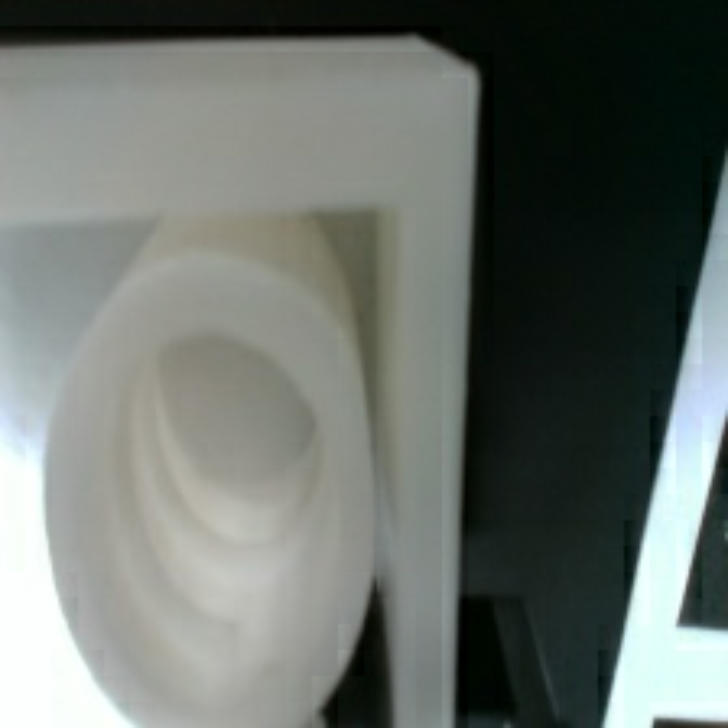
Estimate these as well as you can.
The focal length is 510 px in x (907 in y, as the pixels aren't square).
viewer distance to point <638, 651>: 104 millimetres
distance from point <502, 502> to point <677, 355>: 34 millimetres
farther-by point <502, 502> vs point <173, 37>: 21 millimetres
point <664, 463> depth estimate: 95 millimetres
